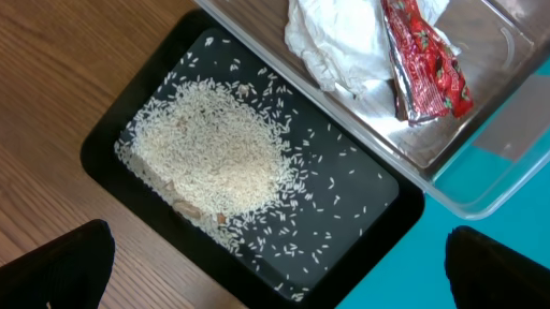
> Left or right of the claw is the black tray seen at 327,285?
I'm going with right.
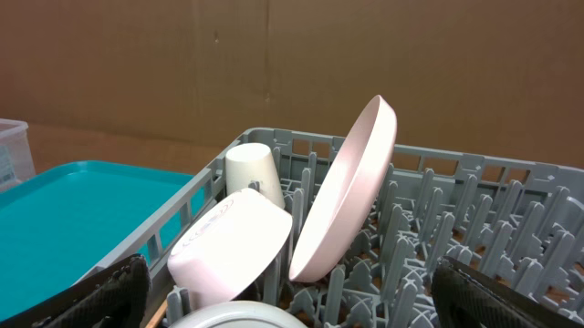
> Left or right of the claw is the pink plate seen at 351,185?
I'm going with right.
